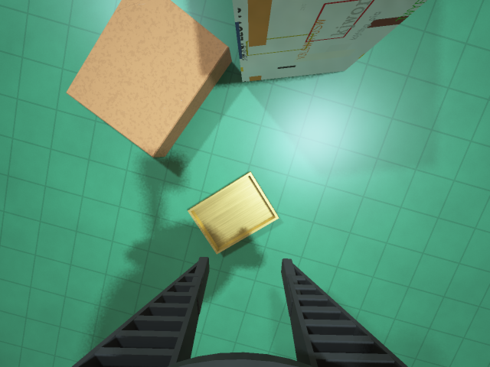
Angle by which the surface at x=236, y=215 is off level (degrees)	0
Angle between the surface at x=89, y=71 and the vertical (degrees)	90
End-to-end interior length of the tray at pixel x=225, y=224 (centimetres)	6.5
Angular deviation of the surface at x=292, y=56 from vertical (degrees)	0
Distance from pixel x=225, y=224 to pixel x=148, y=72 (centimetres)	14.6
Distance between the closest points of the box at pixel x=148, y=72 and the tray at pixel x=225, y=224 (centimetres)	5.5
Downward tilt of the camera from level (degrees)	82
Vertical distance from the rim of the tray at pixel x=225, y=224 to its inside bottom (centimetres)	0.8
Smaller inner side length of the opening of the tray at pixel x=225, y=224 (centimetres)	4.7
